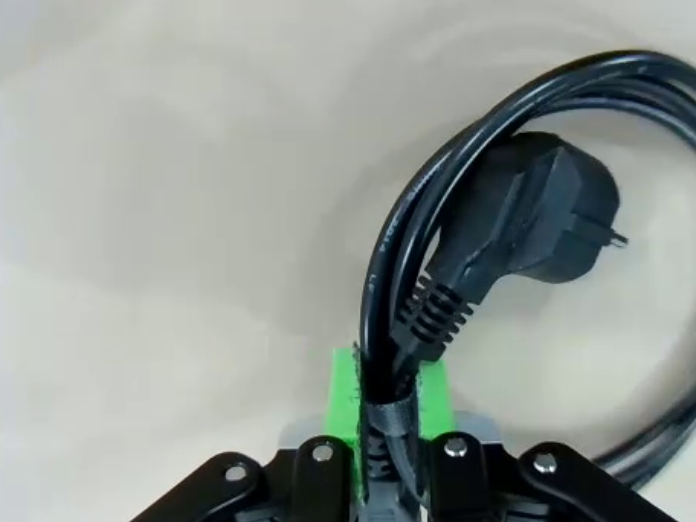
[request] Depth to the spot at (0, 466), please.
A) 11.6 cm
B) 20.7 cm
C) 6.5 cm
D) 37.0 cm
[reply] B)
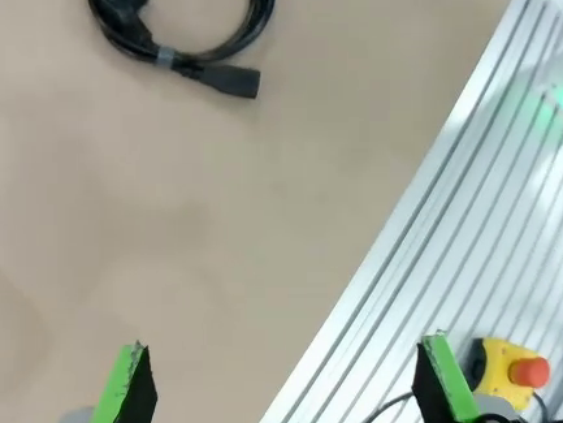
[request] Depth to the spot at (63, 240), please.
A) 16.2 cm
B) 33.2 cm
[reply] B)
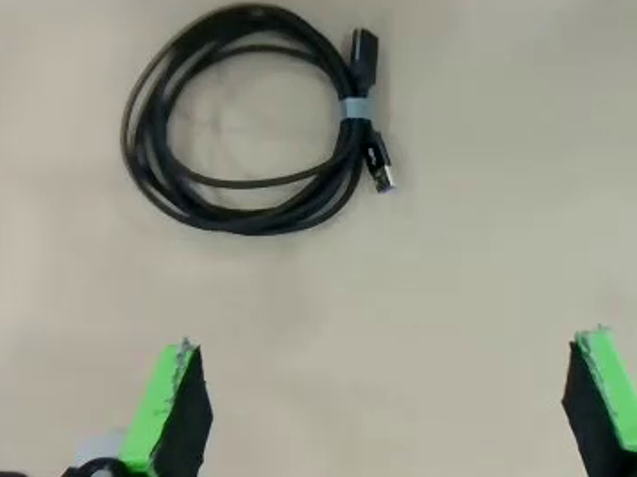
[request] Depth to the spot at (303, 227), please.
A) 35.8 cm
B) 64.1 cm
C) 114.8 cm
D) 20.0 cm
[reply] A)
